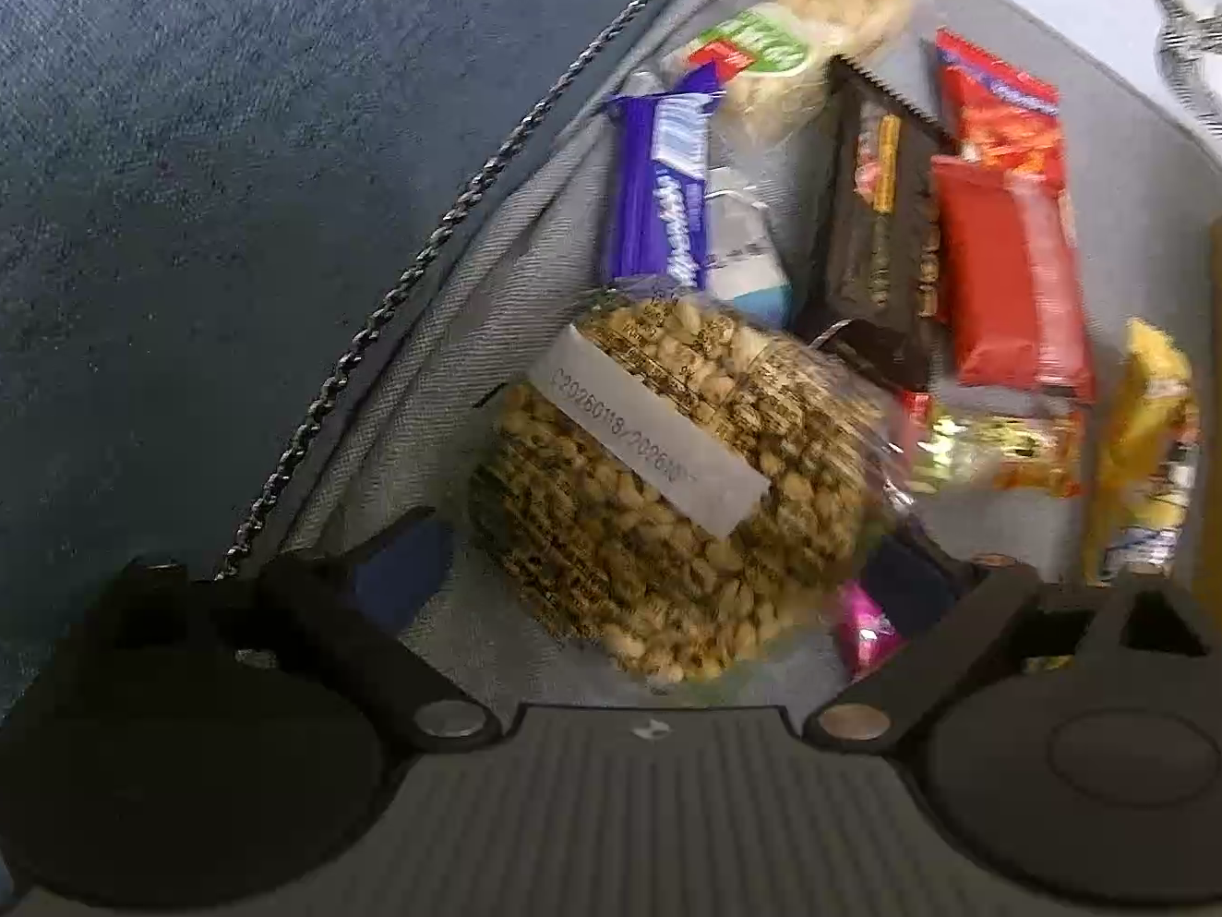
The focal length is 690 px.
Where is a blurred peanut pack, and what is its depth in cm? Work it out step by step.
Pixel: (676, 476)
Opposite edges: (504, 403), (850, 574)
Size in the image = sqrt((850 - 504)^2 + (574 - 403)^2) = 386 px
Real size: about 8.0 cm
Distance from the camera = focal length * real size / size in the image = 690 * 8.0 / 386 = 14.3 cm
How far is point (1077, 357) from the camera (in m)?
0.20
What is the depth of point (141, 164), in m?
0.07
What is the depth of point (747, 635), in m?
0.13
